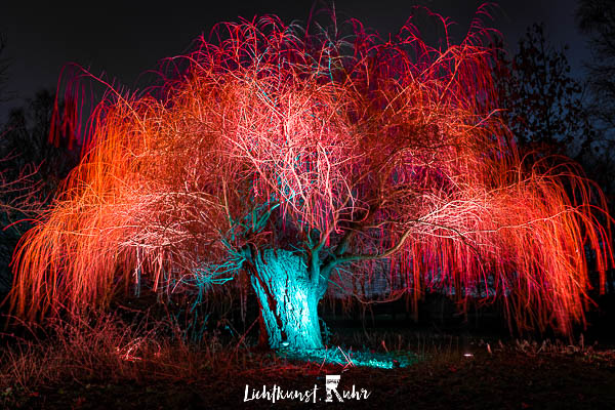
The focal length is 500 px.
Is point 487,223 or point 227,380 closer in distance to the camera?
point 227,380

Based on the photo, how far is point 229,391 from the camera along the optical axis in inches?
207

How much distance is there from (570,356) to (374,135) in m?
4.60

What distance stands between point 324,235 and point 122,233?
3048mm

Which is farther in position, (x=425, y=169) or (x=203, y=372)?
(x=425, y=169)

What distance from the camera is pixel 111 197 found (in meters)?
7.72

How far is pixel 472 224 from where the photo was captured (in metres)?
8.14

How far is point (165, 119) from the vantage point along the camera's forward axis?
7.75 meters

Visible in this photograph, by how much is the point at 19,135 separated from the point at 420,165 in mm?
13097

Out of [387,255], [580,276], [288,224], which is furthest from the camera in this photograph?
[288,224]

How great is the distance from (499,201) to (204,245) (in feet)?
15.3

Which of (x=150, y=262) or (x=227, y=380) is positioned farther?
(x=150, y=262)

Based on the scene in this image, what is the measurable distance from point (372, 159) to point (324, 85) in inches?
51.7

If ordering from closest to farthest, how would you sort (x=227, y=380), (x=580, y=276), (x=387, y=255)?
(x=227, y=380) < (x=580, y=276) < (x=387, y=255)

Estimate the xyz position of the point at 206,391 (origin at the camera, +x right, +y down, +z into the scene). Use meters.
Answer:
(-1.07, 1.97, 5.29)

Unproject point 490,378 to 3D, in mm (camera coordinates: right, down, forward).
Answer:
(2124, 2017, 5809)

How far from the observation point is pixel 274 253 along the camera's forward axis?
336 inches

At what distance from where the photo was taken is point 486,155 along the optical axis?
7.82 m

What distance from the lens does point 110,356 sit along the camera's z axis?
6598 mm

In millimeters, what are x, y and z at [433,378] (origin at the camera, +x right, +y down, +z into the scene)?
(1480, 2048, 5898)

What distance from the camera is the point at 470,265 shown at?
902cm

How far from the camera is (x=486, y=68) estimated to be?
24.1ft

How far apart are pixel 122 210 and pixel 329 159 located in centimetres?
312
